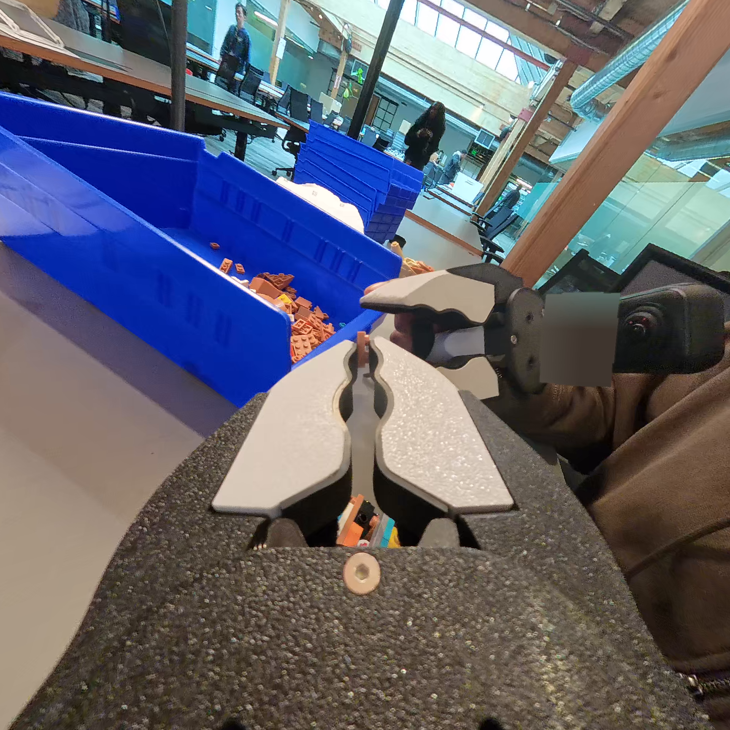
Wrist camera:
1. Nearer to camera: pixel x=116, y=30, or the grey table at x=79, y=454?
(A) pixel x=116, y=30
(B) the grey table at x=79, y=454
(B)
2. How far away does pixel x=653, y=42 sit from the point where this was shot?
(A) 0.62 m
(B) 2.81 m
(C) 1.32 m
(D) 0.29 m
(B)
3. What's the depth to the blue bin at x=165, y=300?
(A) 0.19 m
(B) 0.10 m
(A)
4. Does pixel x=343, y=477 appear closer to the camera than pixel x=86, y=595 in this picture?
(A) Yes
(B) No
(A)
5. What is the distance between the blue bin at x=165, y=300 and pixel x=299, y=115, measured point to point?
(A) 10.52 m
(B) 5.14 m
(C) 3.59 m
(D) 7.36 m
(B)
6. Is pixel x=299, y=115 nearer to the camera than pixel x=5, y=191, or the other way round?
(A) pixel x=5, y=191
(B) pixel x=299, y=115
(A)
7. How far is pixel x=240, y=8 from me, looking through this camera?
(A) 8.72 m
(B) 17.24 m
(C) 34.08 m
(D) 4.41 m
(D)
